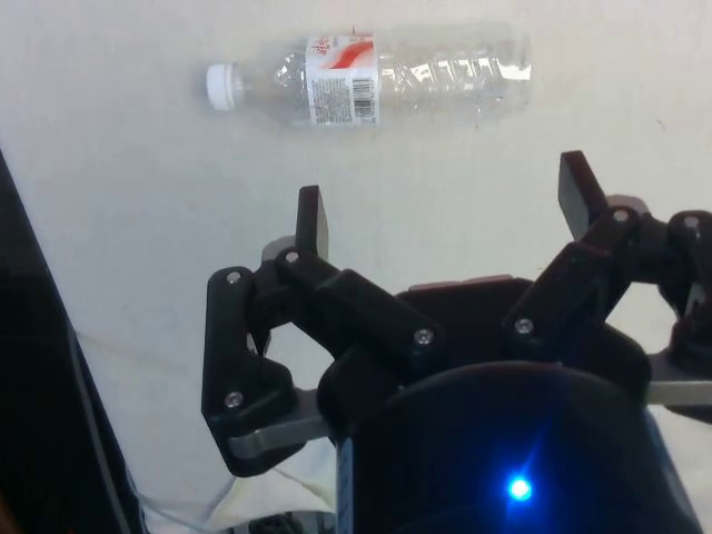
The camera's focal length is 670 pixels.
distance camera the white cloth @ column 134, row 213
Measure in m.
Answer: 0.59 metres.
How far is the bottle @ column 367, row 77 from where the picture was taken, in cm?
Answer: 45 centimetres.
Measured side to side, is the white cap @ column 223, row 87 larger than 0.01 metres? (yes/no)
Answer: Yes.
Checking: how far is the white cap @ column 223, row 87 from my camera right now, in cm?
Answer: 48 centimetres.
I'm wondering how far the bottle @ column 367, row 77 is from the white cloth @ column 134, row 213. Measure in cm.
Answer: 26 centimetres.
